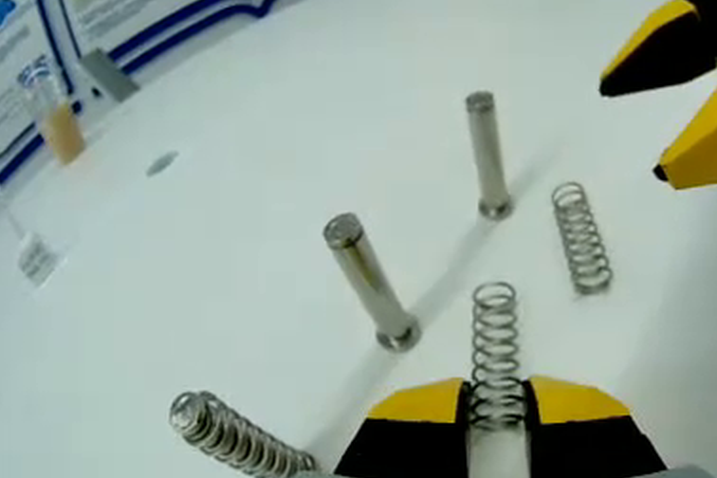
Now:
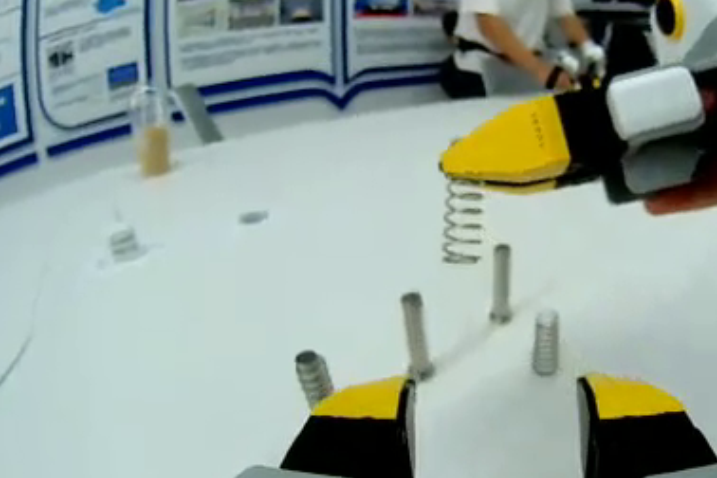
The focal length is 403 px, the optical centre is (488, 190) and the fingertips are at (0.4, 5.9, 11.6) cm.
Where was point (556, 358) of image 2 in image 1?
[601, 258]
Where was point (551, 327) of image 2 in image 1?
[578, 208]
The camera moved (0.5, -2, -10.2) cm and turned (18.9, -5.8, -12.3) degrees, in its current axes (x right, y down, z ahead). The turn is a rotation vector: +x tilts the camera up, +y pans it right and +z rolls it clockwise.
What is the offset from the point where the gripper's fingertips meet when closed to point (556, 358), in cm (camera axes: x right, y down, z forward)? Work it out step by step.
Match in image 1: (601, 258)
Lens distortion: too large to triangulate
Depth by eye: about 23.4 cm
Right of the camera: about 4.3 cm
Down from the camera: about 10.5 cm
Offset = (right, down, depth) - fingertips = (4.3, 10.5, 23.4) - (0.4, 5.9, 11.6) = (3.9, 4.6, 11.8) cm
If I closed now, would that point be between the fingertips? no
